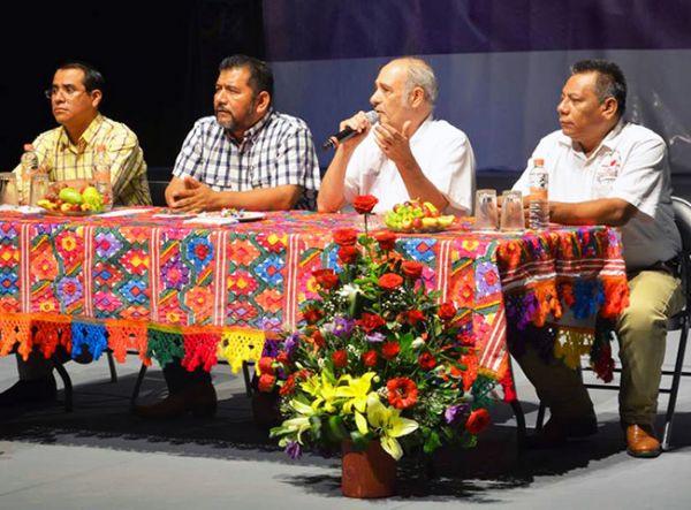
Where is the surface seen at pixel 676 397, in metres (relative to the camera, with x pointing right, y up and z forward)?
(1.14, -0.49, 8.17)

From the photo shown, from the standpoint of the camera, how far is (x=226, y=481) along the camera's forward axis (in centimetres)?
723

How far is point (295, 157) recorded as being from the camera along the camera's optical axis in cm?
890

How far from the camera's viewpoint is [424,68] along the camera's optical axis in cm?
833

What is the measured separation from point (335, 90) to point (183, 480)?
7.32 meters

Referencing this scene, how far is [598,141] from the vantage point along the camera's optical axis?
26.1ft

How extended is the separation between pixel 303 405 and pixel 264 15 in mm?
8139

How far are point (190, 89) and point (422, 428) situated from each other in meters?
8.73

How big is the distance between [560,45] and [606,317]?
6.15 metres

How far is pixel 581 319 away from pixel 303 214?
125 centimetres

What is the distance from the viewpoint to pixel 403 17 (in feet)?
45.7

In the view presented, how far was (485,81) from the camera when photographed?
1381 centimetres

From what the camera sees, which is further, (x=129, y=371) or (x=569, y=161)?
(x=129, y=371)

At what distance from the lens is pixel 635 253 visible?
25.8ft

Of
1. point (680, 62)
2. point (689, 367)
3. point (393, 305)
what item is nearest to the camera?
point (393, 305)

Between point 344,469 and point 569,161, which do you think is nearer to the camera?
point 344,469

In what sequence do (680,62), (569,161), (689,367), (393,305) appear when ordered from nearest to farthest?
(393,305), (569,161), (689,367), (680,62)

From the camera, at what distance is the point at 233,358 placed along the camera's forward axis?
7407 mm

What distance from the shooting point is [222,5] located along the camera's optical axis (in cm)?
1480

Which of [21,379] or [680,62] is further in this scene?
[680,62]

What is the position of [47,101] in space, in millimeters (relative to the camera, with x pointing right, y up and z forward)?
(-1874, 964, 14870)

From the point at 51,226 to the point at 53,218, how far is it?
0.28 m

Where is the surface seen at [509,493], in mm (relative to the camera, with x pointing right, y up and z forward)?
(481, -698, 6919)
